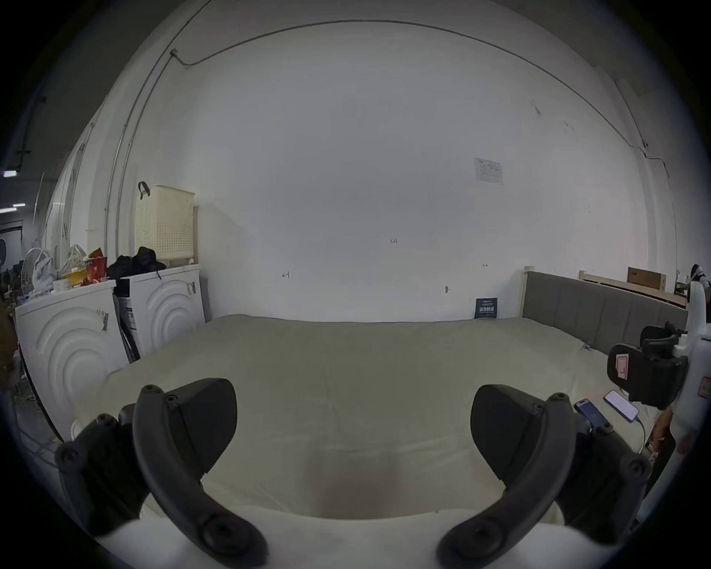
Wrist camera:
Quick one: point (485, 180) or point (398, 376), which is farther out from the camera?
It's point (485, 180).

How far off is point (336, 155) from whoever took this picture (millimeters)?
Around 1107 mm.

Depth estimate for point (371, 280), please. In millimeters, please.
About 1214 mm.

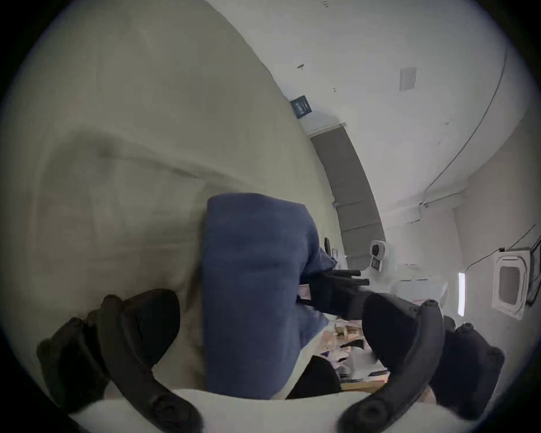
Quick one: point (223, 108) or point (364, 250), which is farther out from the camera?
It's point (364, 250).

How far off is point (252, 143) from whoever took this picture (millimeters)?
Around 211 mm.

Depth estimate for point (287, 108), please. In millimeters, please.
About 693 mm.

